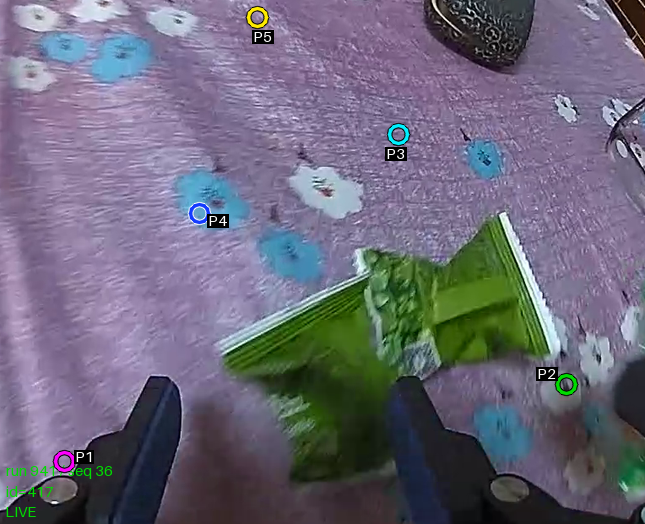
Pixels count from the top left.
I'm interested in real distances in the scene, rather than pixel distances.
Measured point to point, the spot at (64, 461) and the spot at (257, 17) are 202 mm apart.
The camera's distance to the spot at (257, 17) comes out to 223 mm.
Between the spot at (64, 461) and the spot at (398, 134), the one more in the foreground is the spot at (64, 461).
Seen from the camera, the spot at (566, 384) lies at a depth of 195 mm.
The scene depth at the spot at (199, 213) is 169 mm.
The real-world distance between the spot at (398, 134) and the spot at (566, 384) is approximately 128 mm.
